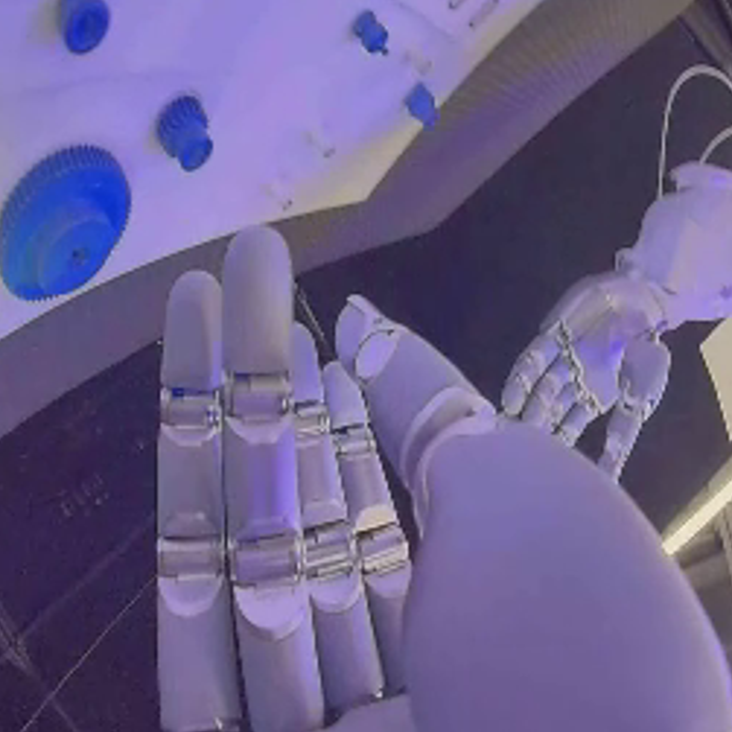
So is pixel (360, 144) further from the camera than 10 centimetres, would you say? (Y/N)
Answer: Y.
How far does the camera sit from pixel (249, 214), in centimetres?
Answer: 27.8
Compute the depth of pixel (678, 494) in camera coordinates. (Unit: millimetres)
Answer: 955
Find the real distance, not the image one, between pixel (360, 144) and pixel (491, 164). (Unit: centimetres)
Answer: 44.8
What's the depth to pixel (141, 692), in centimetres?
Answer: 55.7
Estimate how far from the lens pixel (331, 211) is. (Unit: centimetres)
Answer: 38.8
